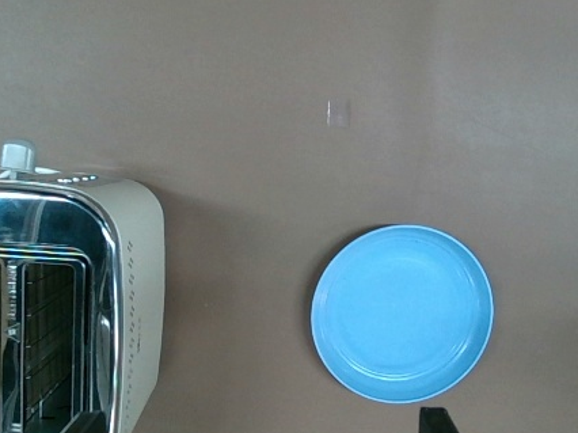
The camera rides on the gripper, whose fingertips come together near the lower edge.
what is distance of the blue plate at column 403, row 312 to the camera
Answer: approx. 58.1 cm
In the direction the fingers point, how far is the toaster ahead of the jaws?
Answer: approx. 22.5 cm
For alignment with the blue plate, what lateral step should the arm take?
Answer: 12.4 cm to the right
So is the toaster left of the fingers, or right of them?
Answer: left
